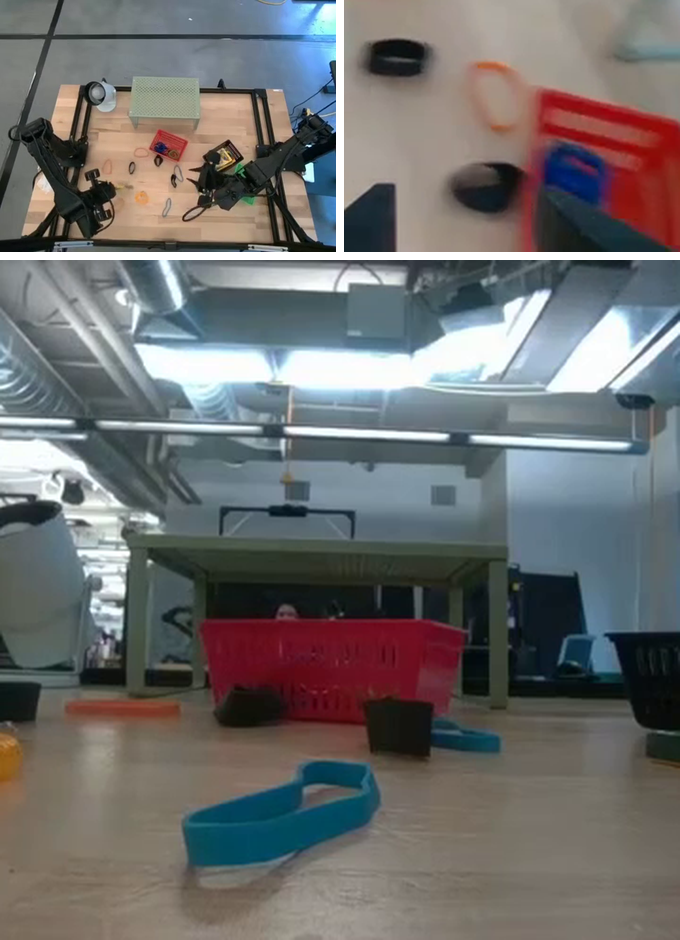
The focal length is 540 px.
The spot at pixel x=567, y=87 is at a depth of 0.47 metres.
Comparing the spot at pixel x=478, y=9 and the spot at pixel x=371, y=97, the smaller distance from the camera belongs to the spot at pixel x=371, y=97.
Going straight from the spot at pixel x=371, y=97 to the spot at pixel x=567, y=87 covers 0.17 metres.
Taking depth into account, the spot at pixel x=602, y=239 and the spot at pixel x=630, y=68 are 0.44 metres apart.
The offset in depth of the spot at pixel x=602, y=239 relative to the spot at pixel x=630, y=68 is -0.43 metres.
